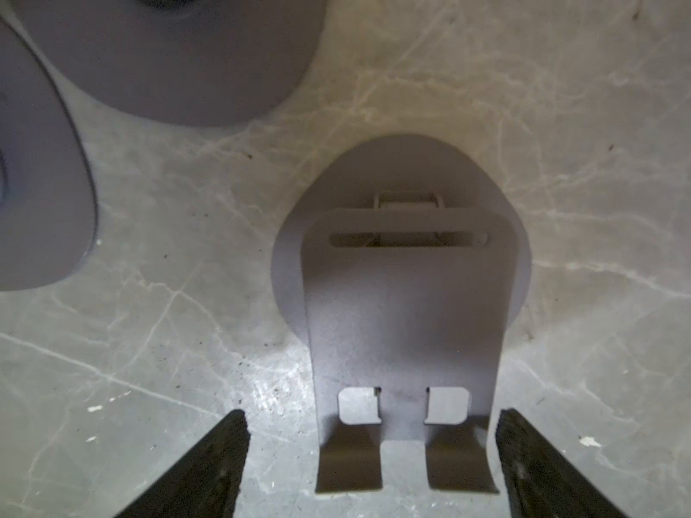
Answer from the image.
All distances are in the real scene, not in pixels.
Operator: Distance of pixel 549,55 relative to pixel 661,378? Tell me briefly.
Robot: Somewhere around 12.4 cm.
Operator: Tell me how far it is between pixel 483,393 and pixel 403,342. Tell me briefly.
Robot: approx 2.7 cm
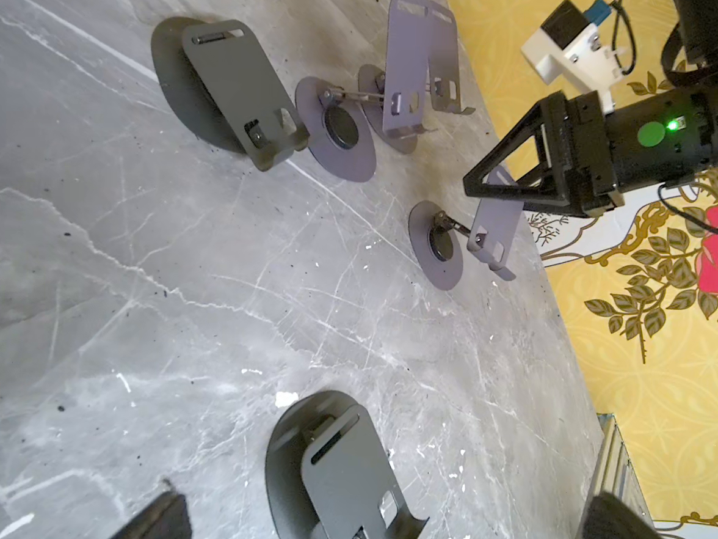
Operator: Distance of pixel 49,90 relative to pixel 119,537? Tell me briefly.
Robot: Somewhere around 19.2 cm.
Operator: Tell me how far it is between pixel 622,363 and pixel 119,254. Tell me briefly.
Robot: approx 69.1 cm
